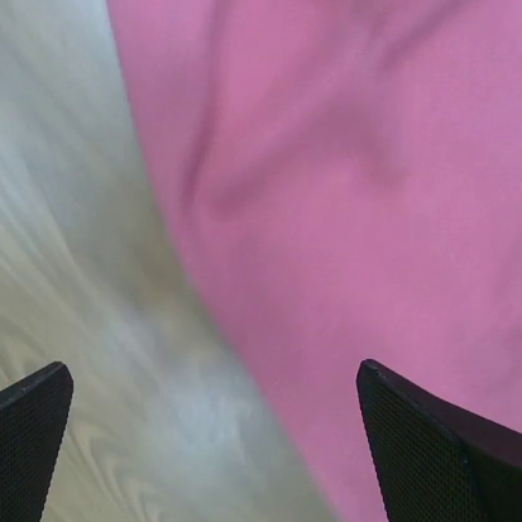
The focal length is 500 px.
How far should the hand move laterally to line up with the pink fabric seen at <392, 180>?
81 mm right.
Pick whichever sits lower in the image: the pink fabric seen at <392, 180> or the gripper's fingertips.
In the image, the gripper's fingertips appear lower than the pink fabric seen at <392, 180>.
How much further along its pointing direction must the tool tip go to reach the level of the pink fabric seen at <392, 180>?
I'd say 110 mm.
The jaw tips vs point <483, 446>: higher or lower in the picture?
The jaw tips are higher in the picture.
